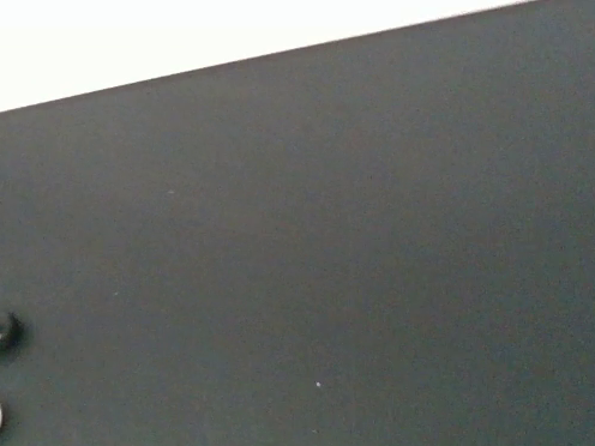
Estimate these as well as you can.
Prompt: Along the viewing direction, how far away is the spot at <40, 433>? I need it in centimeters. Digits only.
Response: 39.1

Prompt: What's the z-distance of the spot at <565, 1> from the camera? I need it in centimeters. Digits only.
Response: 52.6

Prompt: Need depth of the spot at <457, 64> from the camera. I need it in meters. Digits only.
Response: 0.513

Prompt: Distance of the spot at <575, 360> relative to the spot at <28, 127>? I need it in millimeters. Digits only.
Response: 658

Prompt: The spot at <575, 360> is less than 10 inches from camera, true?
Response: No

